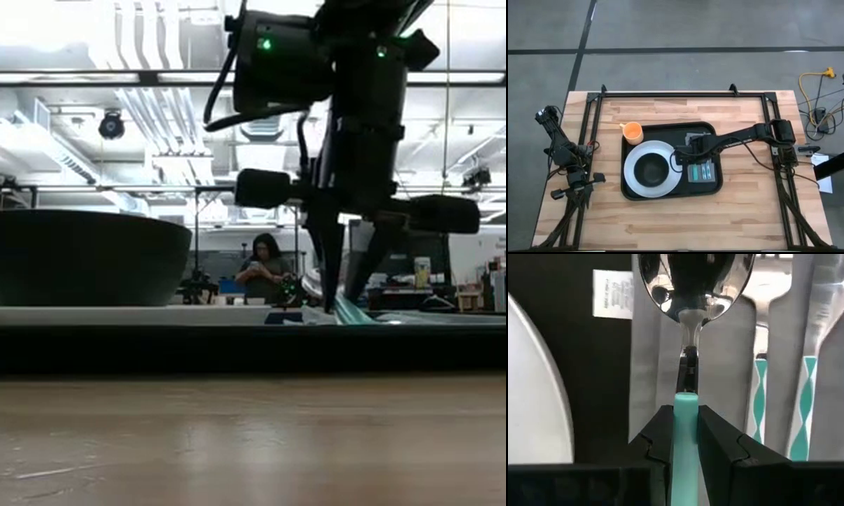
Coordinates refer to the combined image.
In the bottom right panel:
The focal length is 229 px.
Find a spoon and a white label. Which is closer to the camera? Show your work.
Spoon: pixel (694, 282), depth ≈ 9.5 cm
White label: pixel (612, 290), depth ≈ 12.7 cm
Comparison: 9.5 < 12.7
Answer: spoon
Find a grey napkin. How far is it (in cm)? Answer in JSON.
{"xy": [726, 359], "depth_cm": 12.1}
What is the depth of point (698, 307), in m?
0.098
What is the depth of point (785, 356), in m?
0.118
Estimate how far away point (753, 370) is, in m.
0.118
